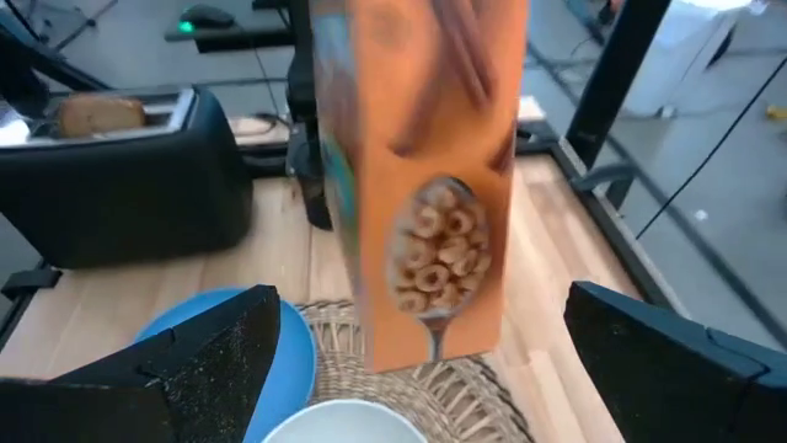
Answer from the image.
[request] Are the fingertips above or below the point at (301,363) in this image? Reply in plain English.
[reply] In the image, the fingertips are above the point at (301,363).
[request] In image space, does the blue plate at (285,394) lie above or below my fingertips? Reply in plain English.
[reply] In the photo, the blue plate at (285,394) is below the fingertips.
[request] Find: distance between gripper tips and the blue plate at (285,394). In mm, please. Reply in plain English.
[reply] I'd put it at 313 millimetres.
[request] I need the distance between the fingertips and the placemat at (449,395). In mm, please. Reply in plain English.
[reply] That's about 322 millimetres.
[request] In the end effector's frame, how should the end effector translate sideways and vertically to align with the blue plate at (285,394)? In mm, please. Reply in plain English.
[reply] You'd move 108 millimetres to the left and 222 millimetres down.
